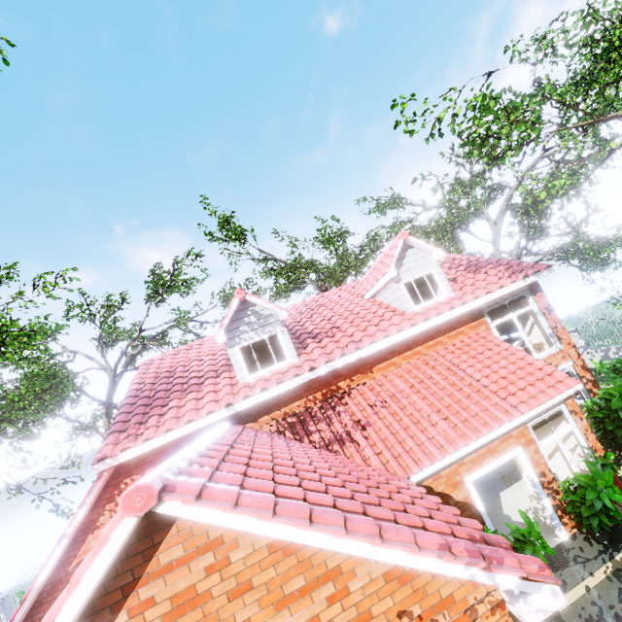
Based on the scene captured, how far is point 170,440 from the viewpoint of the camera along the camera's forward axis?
816cm

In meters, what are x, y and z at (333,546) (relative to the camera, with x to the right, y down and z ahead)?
(0.23, 2.32, 3.07)

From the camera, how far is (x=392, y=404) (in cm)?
884

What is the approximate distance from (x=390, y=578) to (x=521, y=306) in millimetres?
12413

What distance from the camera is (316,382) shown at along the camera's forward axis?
31.7ft

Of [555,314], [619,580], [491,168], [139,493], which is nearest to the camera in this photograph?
[139,493]

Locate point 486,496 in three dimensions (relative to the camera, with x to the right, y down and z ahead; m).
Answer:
(5.83, 6.15, 10.33)

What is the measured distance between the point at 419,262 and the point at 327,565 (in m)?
9.77

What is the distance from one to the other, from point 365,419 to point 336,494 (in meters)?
4.48

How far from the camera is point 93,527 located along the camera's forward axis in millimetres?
7992

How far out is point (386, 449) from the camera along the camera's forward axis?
7.68m

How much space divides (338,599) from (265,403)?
6.30 m

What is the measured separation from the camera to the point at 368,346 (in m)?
9.52

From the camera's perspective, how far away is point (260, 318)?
989 cm

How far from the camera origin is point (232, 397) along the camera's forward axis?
347 inches

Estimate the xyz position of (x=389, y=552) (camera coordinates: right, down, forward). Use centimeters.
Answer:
(78, 242, 312)

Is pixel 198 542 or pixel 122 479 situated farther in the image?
pixel 122 479

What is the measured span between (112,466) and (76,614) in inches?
250

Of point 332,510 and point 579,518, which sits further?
point 579,518

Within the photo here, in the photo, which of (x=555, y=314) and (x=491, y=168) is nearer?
(x=491, y=168)

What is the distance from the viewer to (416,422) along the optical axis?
827 centimetres

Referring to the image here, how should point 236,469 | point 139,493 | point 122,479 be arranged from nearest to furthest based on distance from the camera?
point 139,493 → point 236,469 → point 122,479
